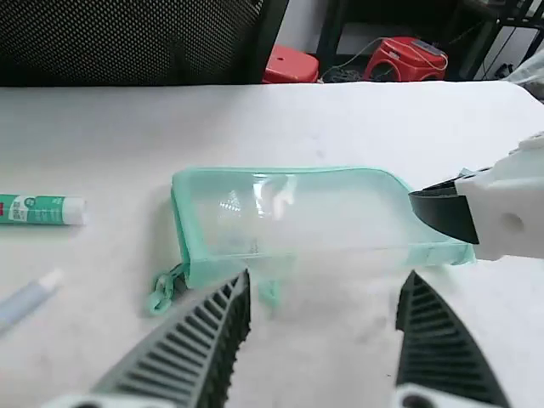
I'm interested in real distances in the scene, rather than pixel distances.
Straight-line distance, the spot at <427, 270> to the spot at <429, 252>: 19 mm.
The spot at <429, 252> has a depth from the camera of 283 mm.
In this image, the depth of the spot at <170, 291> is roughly 233 mm.
